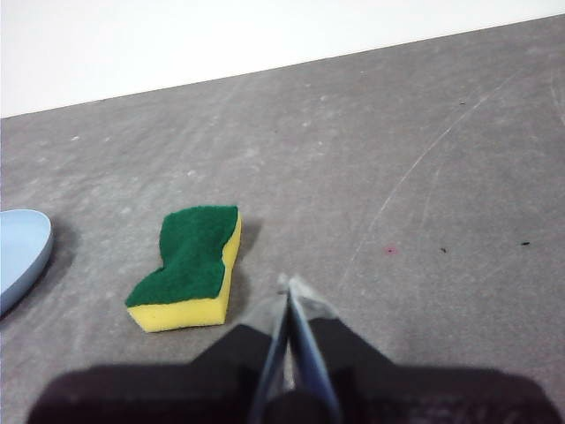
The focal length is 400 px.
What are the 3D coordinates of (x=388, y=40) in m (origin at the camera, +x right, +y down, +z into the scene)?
(0.176, -0.302, 0.707)

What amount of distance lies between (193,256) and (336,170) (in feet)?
0.599

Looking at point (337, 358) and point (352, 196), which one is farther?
point (352, 196)

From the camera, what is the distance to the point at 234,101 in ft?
2.156

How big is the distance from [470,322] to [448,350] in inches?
0.94

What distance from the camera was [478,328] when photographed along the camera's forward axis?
0.231 meters

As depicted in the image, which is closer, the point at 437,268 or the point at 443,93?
the point at 437,268

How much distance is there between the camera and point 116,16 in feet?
2.462

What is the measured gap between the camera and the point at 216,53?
765 millimetres

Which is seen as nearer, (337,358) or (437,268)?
(337,358)

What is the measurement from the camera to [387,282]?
0.273m

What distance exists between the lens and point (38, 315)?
12.82 inches

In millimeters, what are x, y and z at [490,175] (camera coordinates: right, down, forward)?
(172, -31, 343)

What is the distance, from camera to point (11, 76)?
2.802 ft

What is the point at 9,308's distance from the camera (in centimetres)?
34.1

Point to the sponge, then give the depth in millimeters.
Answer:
(190, 266), 280 millimeters

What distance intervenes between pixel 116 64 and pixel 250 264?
2.205ft

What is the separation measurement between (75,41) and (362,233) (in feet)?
2.495
